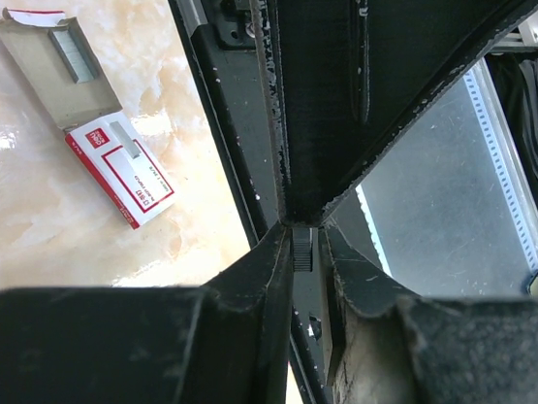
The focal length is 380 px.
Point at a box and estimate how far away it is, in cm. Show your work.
Pixel: (47, 43)
Edges: (26, 10), (157, 214)
Size in the image = sqrt((157 - 26)^2 + (214 - 10)^2) = 242 px
Physical size: about 14.4 cm
Distance = focal length * physical size / size in the image = 380 * 14.4 / 242 = 22.6 cm
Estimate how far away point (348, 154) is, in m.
0.096
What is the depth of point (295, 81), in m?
0.088
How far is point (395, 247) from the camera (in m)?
0.412
